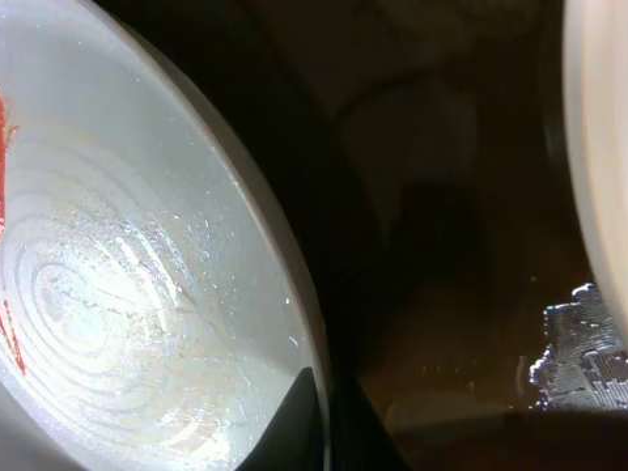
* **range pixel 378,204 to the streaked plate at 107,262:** 7.7 centimetres.
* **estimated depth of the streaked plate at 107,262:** 11.7 centimetres.
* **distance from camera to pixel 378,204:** 8.7 centimetres.
